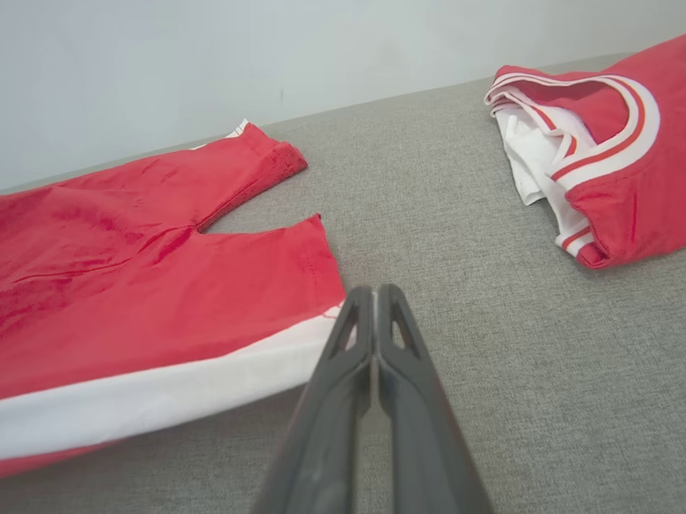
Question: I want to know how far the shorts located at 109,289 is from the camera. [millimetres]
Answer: 250 millimetres

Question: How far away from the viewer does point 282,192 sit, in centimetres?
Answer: 30.0 centimetres

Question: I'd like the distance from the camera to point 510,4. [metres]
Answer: 0.542 metres

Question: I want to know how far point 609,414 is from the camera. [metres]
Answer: 0.130 metres

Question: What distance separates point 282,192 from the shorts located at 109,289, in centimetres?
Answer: 12.5 centimetres

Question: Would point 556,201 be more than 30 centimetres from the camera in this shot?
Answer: No

